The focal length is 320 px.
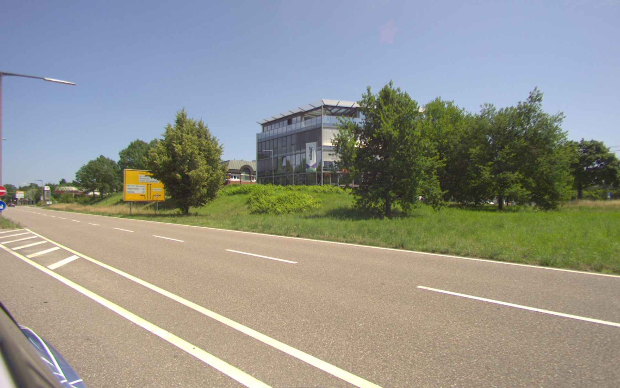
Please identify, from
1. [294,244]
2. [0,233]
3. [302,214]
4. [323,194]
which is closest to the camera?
[294,244]

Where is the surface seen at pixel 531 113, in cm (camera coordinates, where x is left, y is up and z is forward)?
(-2058, 701, 2934)

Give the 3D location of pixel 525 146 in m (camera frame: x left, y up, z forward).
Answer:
(-20.09, 4.05, 29.32)

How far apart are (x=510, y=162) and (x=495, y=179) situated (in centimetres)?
204

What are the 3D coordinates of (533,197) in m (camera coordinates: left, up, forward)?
(-22.81, -0.47, 32.12)

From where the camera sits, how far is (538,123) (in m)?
29.8

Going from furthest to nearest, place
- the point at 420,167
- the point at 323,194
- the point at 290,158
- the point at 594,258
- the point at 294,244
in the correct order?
the point at 290,158 > the point at 323,194 > the point at 420,167 > the point at 294,244 > the point at 594,258

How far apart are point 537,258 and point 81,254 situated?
12.0 metres

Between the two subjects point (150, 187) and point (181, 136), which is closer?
point (181, 136)

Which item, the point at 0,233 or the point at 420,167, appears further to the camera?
the point at 420,167

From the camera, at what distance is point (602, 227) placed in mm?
12646

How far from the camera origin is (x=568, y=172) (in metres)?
26.9

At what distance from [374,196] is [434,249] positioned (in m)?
12.8

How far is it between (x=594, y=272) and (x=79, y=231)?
68.9ft

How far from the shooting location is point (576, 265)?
21.6 feet

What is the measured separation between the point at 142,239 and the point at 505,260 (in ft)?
40.9

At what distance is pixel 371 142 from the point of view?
2434 centimetres

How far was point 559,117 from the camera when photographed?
28.1 metres

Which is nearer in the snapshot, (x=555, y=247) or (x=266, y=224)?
(x=555, y=247)

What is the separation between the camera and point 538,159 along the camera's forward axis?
29815 mm

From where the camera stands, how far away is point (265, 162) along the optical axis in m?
58.8

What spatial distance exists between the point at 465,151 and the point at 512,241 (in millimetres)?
25079

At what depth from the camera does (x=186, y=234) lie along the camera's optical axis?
1491cm
